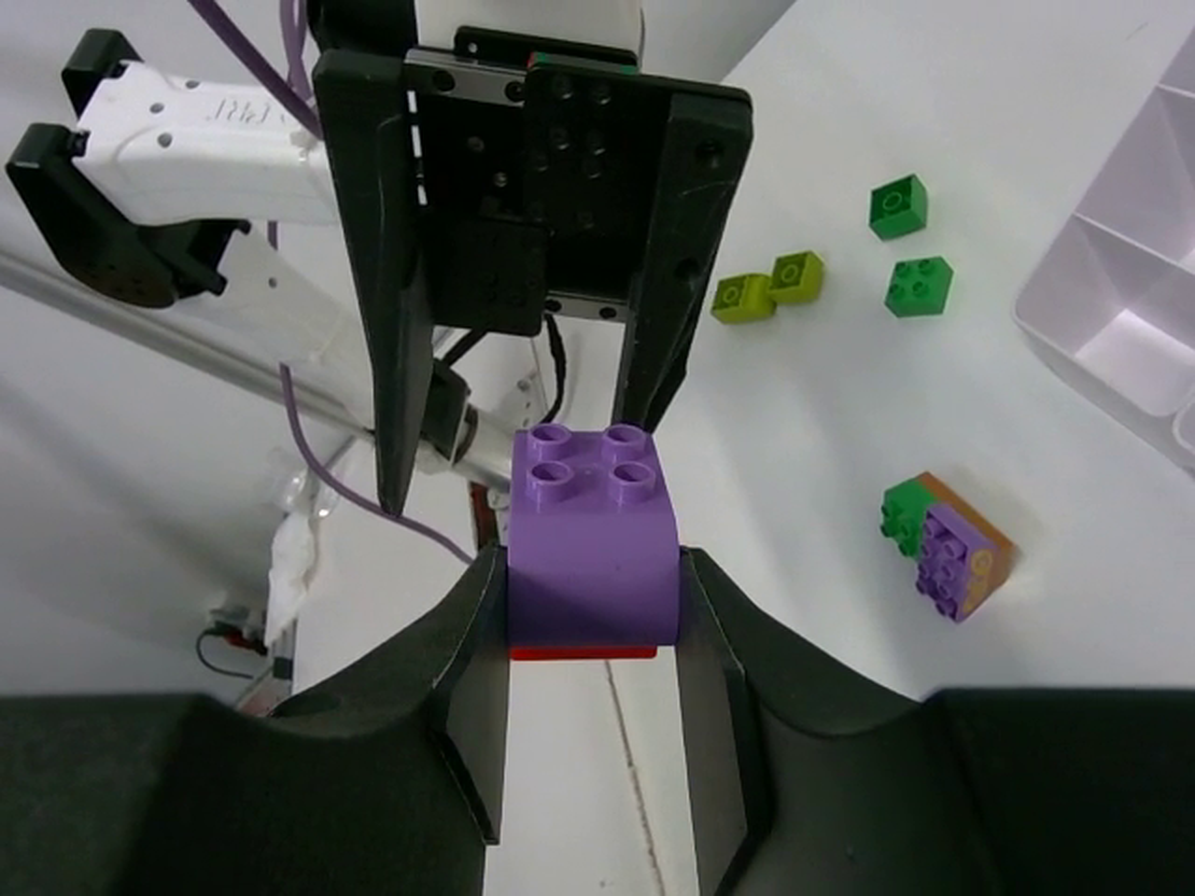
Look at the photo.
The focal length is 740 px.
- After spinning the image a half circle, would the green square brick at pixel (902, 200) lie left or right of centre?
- left
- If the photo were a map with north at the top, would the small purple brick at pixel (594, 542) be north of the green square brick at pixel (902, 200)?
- no
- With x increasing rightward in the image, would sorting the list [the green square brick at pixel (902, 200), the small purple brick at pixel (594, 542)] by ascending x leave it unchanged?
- no
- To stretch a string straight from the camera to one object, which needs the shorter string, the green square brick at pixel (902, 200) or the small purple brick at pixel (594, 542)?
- the small purple brick
